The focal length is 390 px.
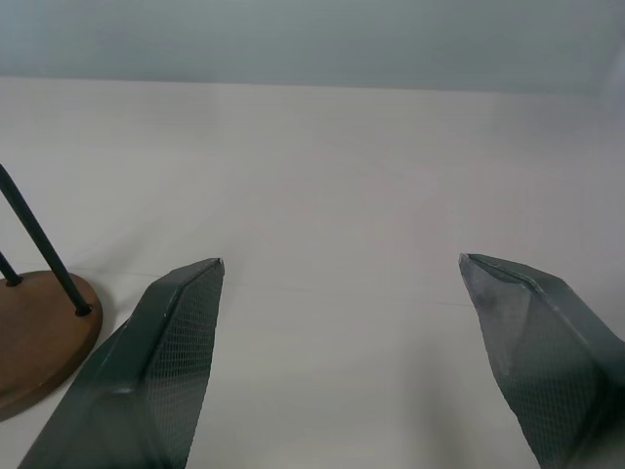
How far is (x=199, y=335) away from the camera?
0.081 metres

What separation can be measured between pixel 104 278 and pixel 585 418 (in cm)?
29.9

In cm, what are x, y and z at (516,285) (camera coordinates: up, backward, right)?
(-1.0, -7.6, 4.1)

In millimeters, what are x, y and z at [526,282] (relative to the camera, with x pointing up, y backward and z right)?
(-9, -74, 42)

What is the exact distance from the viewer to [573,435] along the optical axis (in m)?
0.063

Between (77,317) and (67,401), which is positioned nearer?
(67,401)

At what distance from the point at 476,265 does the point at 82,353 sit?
0.792ft

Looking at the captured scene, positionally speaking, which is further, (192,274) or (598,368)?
(192,274)

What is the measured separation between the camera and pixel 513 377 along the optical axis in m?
0.078

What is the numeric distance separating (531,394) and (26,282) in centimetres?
31.6

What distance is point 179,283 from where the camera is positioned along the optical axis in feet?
0.248

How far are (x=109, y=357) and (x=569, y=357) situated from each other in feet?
0.244

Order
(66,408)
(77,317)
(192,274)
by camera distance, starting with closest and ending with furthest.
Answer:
(66,408), (192,274), (77,317)

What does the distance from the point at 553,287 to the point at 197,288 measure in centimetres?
6.9

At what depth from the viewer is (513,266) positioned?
0.083 meters

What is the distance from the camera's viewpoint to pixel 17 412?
215 millimetres

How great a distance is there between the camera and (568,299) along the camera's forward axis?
68 millimetres

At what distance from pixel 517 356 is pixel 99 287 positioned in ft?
0.924

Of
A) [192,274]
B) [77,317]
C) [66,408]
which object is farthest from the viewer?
[77,317]

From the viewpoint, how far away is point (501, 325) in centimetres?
8.2

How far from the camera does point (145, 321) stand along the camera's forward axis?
66mm

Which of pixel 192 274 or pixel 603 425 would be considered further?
pixel 192 274

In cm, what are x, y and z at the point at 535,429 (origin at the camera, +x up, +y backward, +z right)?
(-3.6, -7.2, 4.3)
